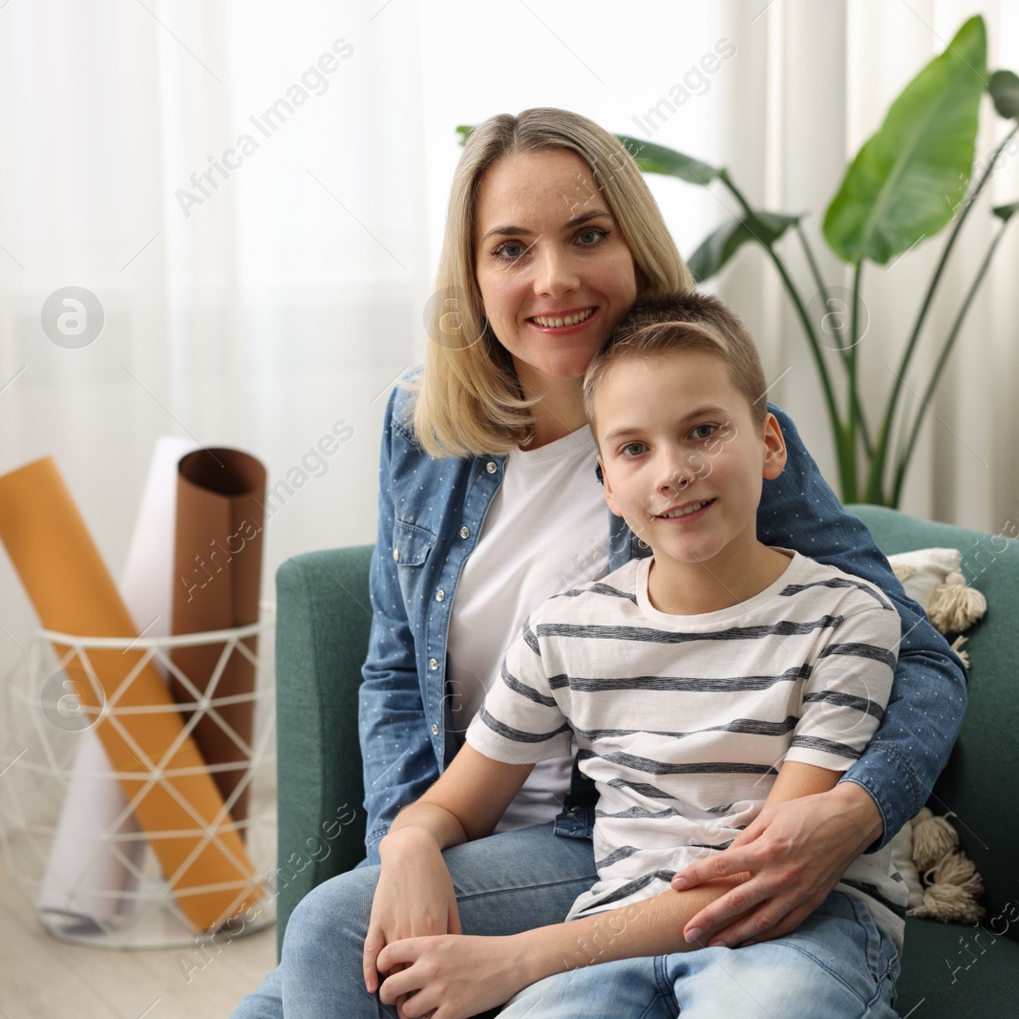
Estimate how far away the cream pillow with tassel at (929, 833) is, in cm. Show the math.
Opposite edges: (936, 547), (941, 921)
Real size ≈ 39.2 cm
Size in pixels = √((941 - 936)² + (921 - 547)²) = 374 px
Focal length ≈ 1330 px
Depth = focal length × real size / size in pixels = 1330 × 39.2 / 374 = 139.4 cm
